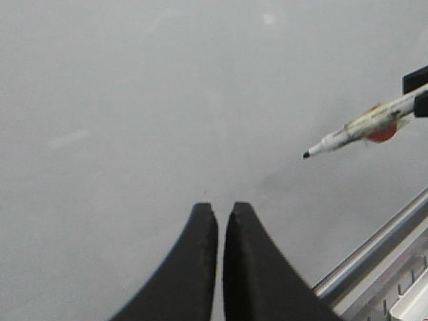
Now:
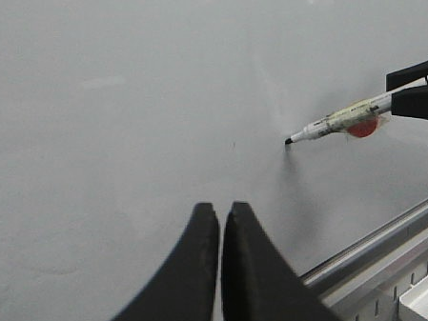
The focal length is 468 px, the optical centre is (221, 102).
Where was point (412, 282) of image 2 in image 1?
[400, 293]
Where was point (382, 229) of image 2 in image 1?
[365, 244]
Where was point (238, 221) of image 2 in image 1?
on the gripper
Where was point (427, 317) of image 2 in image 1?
out of view
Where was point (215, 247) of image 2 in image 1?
on the gripper
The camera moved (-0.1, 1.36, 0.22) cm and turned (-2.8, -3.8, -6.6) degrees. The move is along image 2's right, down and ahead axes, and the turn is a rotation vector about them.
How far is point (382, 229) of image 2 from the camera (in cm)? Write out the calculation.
Same point in image 1: (365, 244)
Lens distortion: small
Corrected for the turn = (365, 244) rotated by (2.8, 3.8, 6.6) degrees = (381, 240)
Disparity in y = 240 - 229 = 11 px
Pixels from centre = 240 - 102 = 138 px
Depth = (focal length · move down - pixels from centre · move ahead) / disparity = (468 · 1.36 - 138 · 0.22) / 11 = (636.48 - 30.36) / 11 = 606.12 / 11 = 55.1 cm
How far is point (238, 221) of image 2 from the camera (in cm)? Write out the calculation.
Same point in image 1: it moves with the camera, so can't triangulate
Estimated depth ≈ 10.0 cm
